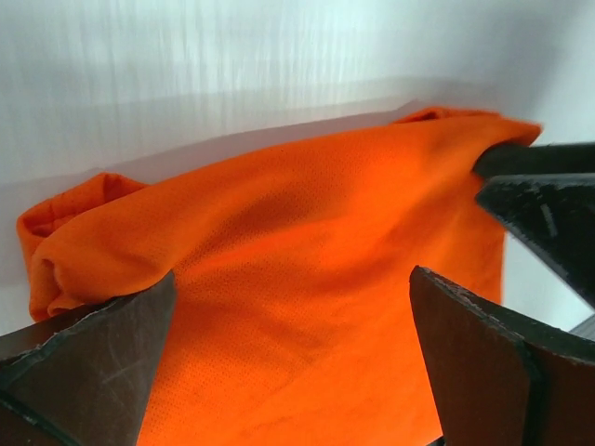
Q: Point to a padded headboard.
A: I can't tell, because I don't see any padded headboard.
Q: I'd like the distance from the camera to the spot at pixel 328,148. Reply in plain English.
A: About 15.5 cm.
